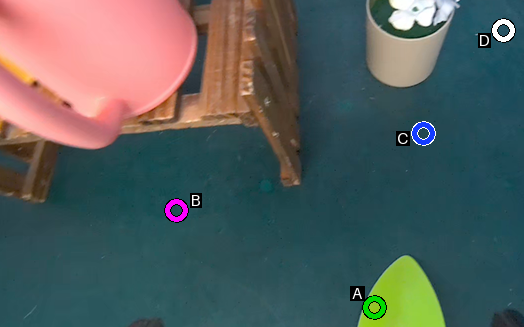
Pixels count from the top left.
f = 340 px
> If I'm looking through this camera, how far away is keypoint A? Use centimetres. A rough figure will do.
Seen from the camera, keypoint A lies at a depth of 29 cm.
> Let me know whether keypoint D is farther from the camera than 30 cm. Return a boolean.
True
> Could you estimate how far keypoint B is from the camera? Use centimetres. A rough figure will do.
The depth of keypoint B is 37 cm.
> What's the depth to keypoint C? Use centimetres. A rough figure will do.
The distance between the camera and keypoint C comes out to 34 cm.
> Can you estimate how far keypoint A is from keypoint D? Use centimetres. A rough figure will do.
The Euclidean distance from keypoint D to keypoint A measures 33 cm.
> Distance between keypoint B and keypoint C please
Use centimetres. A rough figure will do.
In the real scene, keypoint B and keypoint C are separated by 27 cm, point to point.
